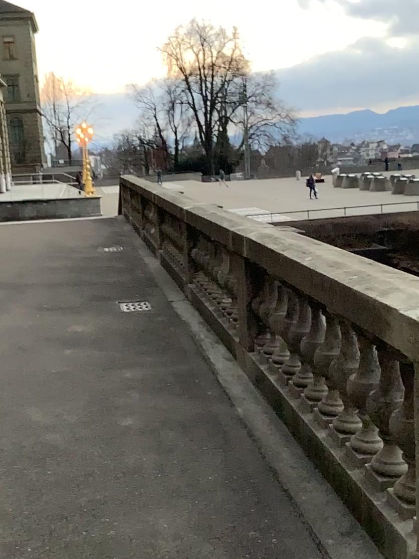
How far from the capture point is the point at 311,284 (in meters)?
3.93

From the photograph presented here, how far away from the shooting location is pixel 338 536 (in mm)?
3429

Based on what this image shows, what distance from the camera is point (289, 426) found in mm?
4699

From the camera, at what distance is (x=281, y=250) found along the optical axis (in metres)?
4.43

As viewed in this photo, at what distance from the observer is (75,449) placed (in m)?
4.49

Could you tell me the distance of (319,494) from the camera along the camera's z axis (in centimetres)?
385

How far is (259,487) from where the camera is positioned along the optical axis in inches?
156

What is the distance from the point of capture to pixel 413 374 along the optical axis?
9.11 ft

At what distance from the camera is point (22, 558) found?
130 inches
